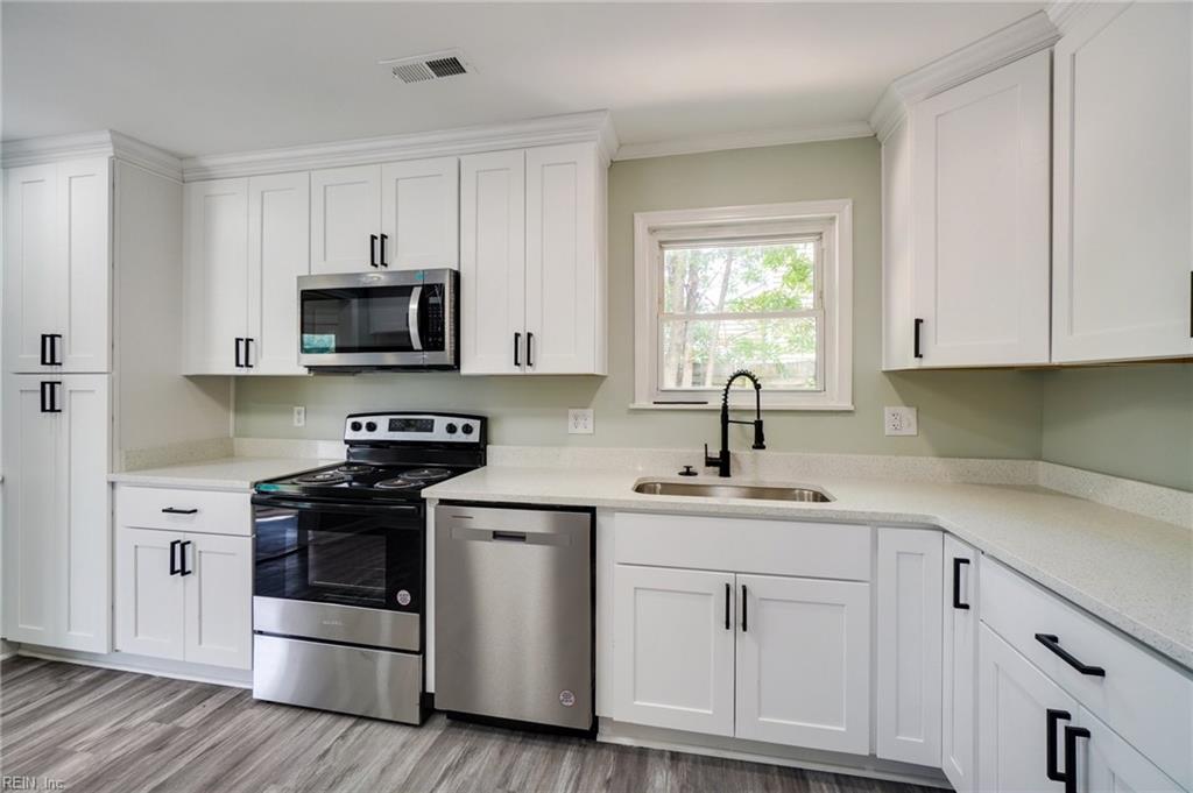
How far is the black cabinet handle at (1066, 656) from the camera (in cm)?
99.6
